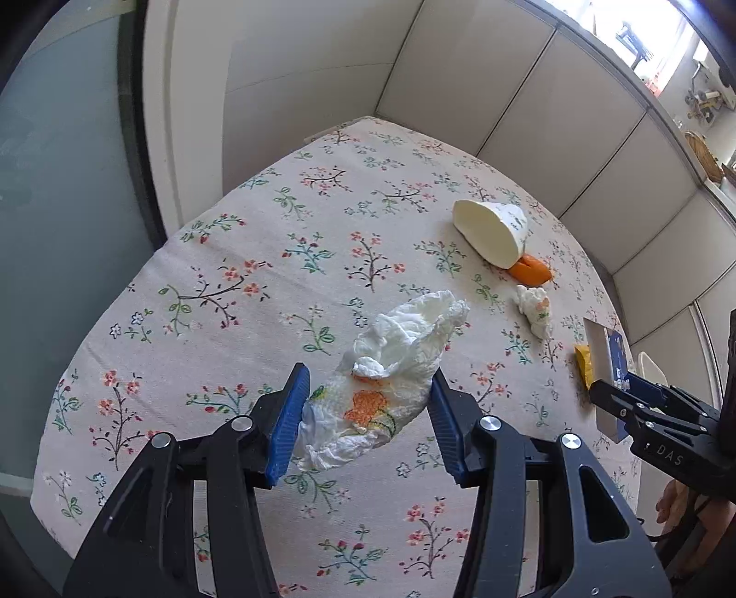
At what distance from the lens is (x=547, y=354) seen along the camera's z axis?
0.798 feet

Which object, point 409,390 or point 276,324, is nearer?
point 409,390

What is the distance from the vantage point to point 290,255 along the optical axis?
205 mm

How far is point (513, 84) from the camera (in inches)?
23.93

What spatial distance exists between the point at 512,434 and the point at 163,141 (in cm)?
23.7

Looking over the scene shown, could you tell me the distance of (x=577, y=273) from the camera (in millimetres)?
354

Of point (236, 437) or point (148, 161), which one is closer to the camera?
point (236, 437)

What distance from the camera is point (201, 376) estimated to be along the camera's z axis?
143 mm

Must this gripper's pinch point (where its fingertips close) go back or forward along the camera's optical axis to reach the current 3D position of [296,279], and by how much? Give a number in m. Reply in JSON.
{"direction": "forward", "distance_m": 0.067}

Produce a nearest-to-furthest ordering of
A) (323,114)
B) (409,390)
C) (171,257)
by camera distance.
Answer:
(409,390) → (171,257) → (323,114)

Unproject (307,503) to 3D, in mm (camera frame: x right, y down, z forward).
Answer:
(-33, 112, 125)

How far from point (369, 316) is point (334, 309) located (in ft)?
0.08

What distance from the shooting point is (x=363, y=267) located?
0.22m

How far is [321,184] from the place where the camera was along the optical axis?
264 mm

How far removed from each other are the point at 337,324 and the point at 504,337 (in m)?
0.15

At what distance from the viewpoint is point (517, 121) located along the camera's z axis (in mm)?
699

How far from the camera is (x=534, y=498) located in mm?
158

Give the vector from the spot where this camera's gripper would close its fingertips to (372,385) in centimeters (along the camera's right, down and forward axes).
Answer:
(0.2, -0.5, -3.4)

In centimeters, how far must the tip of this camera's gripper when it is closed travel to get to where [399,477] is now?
7.7

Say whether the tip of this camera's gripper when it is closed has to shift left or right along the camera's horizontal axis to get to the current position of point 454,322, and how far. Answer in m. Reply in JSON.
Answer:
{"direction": "right", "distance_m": 0.035}

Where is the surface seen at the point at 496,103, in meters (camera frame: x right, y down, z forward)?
(0.414, -0.635, 0.686)

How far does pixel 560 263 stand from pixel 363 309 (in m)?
0.32

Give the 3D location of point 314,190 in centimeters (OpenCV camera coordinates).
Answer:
(-5.1, -10.6, 25.6)

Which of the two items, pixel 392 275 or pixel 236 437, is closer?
pixel 236 437

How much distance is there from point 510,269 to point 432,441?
20.3 cm

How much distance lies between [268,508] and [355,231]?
0.710 ft

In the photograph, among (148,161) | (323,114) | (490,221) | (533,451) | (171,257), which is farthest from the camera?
(323,114)
